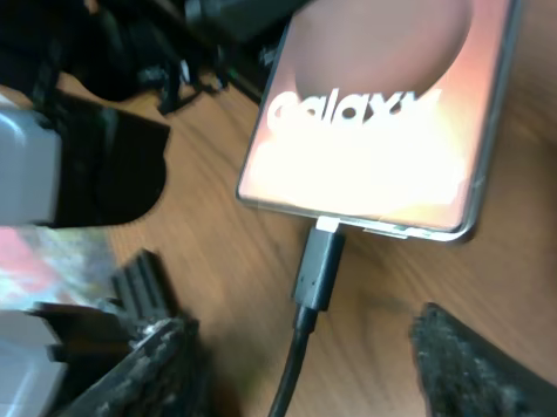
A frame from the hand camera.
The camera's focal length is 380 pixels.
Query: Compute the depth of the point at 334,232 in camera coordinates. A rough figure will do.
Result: 10 cm
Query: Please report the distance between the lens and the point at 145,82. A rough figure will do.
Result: 20 cm
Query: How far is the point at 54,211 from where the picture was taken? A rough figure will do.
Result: 19 cm
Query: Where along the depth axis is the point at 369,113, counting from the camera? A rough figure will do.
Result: 11 cm
